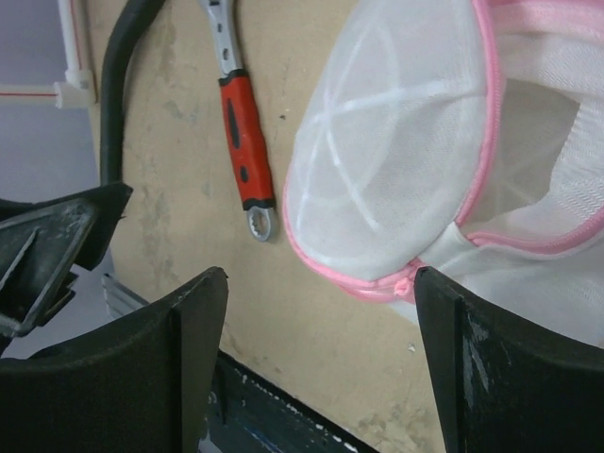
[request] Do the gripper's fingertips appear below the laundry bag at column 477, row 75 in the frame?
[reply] yes
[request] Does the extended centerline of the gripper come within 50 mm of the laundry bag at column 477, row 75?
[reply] no
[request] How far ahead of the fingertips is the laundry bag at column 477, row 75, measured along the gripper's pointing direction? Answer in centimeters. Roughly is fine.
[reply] 5 cm
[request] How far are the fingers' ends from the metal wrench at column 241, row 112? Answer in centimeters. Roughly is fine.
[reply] 21 cm
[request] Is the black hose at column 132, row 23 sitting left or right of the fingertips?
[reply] left
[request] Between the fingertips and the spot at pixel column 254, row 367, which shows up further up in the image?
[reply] the fingertips
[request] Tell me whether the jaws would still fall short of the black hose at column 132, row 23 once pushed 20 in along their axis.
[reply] no
